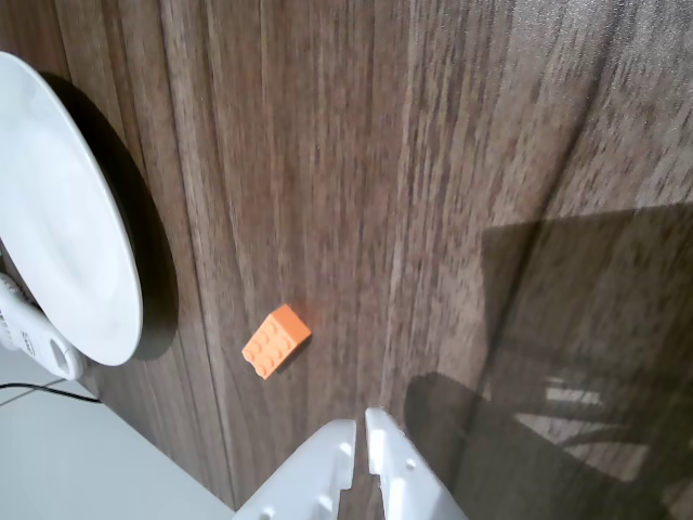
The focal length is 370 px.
Input: what depth is point (469, 449) at
Output: 5.2 in
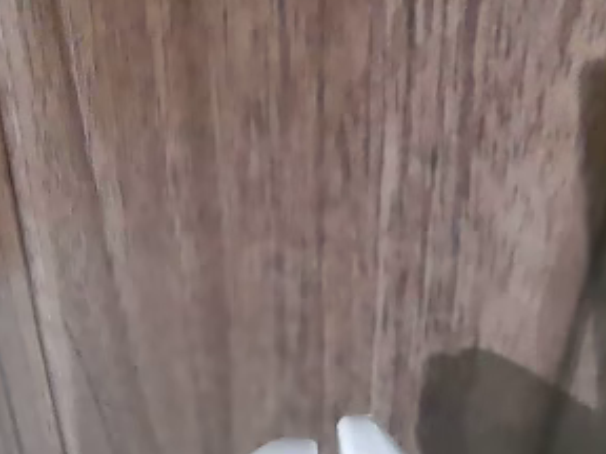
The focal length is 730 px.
Input: what depth is point (480, 349) at
Output: 5.2 in
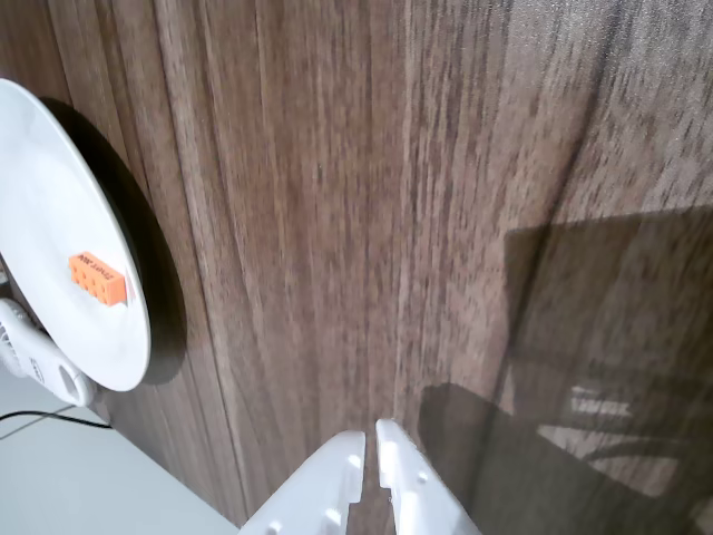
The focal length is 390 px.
Input: what depth is point (497, 297) at
Output: 4.2 in
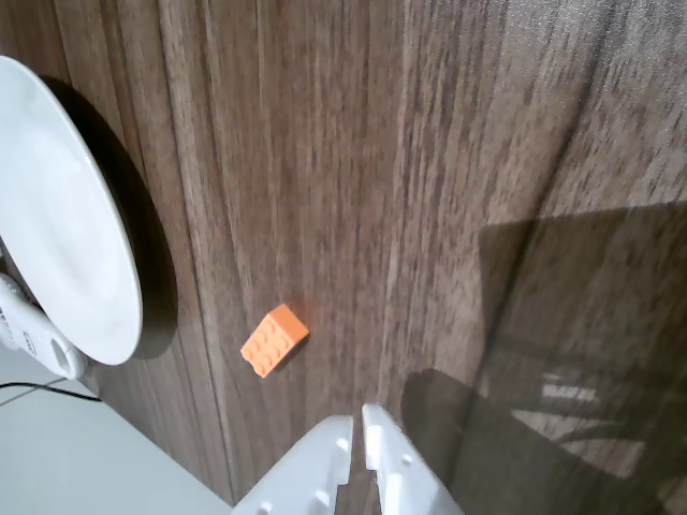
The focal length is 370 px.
Input: what depth is point (57, 250) at
Output: 10.9 in
